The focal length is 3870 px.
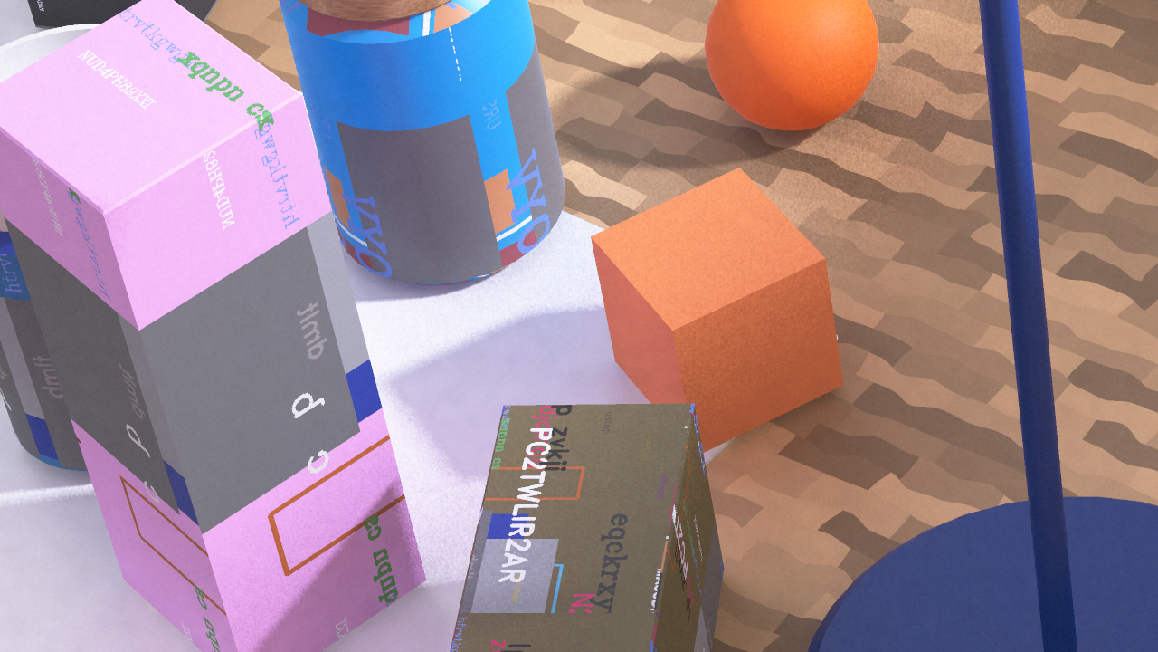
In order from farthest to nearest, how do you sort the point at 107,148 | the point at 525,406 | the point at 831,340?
the point at 831,340 → the point at 525,406 → the point at 107,148

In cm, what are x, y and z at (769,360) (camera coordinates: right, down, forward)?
(6.0, 1.1, 122.9)

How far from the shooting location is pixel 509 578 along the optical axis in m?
1.108

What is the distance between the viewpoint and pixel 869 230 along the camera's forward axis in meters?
1.308

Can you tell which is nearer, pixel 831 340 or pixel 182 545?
pixel 182 545

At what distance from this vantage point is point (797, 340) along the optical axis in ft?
4.037

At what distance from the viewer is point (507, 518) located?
1126 millimetres

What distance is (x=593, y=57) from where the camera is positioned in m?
1.400

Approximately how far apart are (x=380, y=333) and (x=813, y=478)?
0.168 meters

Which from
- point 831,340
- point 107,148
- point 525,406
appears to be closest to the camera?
point 107,148

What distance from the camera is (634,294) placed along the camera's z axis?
122.3 centimetres

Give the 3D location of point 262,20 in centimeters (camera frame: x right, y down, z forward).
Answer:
(-11.8, -11.4, 144.6)

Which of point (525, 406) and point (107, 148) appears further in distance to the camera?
point (525, 406)

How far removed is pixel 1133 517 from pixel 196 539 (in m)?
0.281

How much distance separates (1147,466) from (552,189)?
9.21 inches

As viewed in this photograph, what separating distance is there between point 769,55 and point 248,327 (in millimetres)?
274

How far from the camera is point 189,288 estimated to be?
109.0cm

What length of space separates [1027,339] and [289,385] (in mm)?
228

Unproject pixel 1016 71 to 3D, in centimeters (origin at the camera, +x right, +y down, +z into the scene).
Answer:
(11.1, -6.5, 98.6)

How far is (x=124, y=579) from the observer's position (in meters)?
1.234

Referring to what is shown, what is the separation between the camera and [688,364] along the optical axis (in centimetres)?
121.3

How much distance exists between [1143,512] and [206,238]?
29.8cm

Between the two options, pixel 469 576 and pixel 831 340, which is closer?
pixel 469 576
